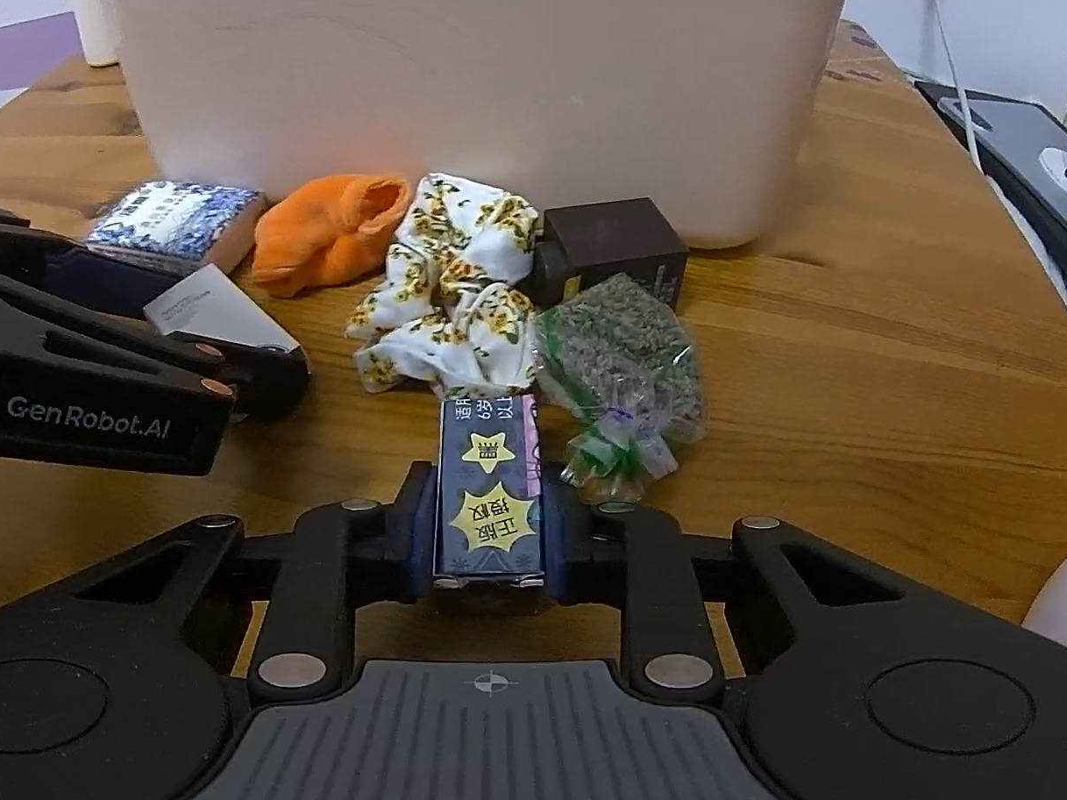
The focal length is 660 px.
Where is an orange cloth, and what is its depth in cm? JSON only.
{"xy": [327, 233], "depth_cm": 22.1}
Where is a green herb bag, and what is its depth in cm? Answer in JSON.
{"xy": [616, 371], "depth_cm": 17.0}
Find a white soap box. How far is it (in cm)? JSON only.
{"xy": [223, 310], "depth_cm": 19.5}
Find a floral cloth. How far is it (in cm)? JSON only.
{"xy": [451, 290], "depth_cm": 20.3}
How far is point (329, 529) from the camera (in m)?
0.087
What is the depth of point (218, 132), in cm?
23.5
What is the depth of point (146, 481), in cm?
17.3
